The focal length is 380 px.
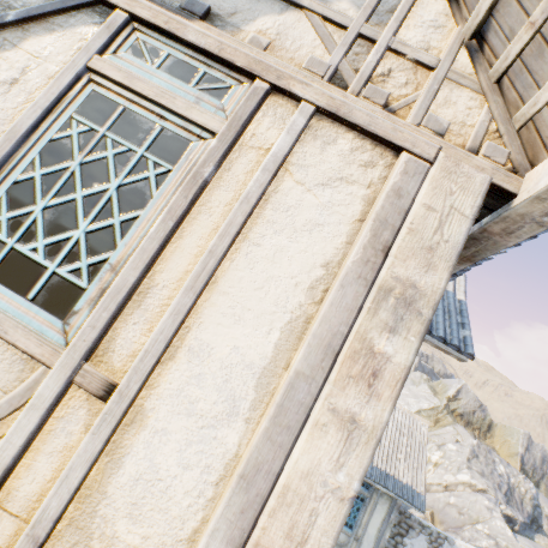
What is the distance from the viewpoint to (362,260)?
1979 millimetres

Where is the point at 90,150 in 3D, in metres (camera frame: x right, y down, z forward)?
(-1.02, -0.70, 2.15)

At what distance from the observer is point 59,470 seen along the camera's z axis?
1.83 m

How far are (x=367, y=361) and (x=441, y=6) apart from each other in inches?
98.7

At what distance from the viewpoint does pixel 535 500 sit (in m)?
28.9

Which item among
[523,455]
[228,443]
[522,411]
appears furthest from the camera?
[522,411]

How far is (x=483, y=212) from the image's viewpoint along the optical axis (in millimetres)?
2464

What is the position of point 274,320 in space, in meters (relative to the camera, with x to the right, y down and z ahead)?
(0.01, 0.23, 1.96)

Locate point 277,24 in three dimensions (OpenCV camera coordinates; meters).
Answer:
(0.03, -1.69, 2.48)

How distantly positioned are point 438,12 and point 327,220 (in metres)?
1.82

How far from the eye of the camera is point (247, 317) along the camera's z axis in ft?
6.44

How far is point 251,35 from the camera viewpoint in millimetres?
2456

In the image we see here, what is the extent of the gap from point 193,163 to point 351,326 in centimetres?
124

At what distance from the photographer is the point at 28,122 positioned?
84.6 inches

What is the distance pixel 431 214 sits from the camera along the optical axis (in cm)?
207

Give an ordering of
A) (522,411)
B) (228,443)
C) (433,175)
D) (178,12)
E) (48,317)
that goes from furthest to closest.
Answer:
(522,411) > (178,12) > (433,175) > (48,317) > (228,443)

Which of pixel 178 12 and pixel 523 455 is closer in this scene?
pixel 178 12

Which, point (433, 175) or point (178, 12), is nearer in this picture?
point (433, 175)

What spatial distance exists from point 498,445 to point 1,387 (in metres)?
43.3

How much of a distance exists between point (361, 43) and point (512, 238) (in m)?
1.64

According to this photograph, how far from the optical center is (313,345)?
1893 mm

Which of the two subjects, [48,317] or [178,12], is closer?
[48,317]

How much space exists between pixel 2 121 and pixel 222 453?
215 cm
